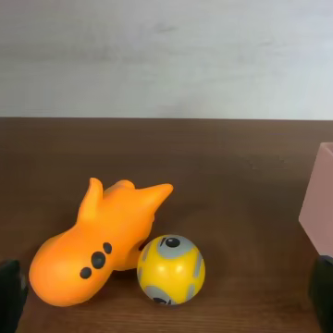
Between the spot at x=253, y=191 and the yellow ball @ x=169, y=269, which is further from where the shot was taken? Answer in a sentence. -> Between the yellow ball @ x=169, y=269 and the spot at x=253, y=191, the one lying at greater depth is the spot at x=253, y=191.
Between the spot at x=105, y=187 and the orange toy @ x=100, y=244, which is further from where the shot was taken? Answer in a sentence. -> Between the orange toy @ x=100, y=244 and the spot at x=105, y=187, the one lying at greater depth is the spot at x=105, y=187.
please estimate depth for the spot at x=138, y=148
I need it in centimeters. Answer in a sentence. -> The spot at x=138, y=148 has a depth from the camera of 51.0 centimeters.
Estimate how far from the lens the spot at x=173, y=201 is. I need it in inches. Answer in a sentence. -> Relative to the camera, the spot at x=173, y=201 sits at a depth of 15.2 inches.
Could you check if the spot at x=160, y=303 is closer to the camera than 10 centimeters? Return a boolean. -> False
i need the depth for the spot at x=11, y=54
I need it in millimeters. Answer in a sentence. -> The distance between the lens and the spot at x=11, y=54 is 572 millimeters.
